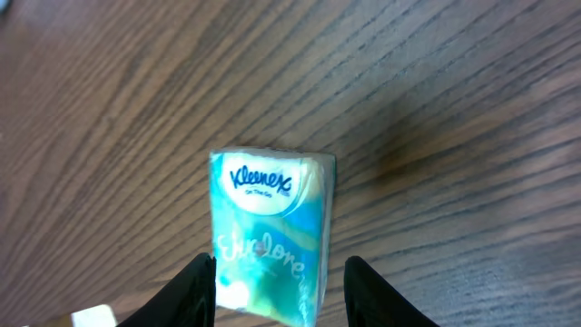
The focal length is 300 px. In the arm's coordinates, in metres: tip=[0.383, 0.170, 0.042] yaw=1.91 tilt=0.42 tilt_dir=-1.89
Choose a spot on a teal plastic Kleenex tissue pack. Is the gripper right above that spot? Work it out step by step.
Teal plastic Kleenex tissue pack: pixel (270, 184)
Where the gripper would land: (305, 242)
Error right in the picture: about -0.014 m
Error up in the picture: about 0.022 m
Picture right, in the arm's axes = (cos(yaw), sin(yaw)) = (cos(1.91), sin(1.91)) = (-0.333, 0.943)
Picture up, in the arm's axes = (-sin(yaw), cos(yaw)) = (-0.943, -0.333)
Move = error right * picture right + error up * picture up = -0.014 * (-0.333, 0.943) + 0.022 * (-0.943, -0.333) = (-0.016, -0.021) m
Goal = tip + move = (0.383, 0.170) + (-0.016, -0.021) = (0.367, 0.149) m
Distance to move = sqrt((-0.016)^2 + (-0.021)^2) = 0.026 m
Lined up (within 0.02 m)? 0.026 >= 0.02, so no
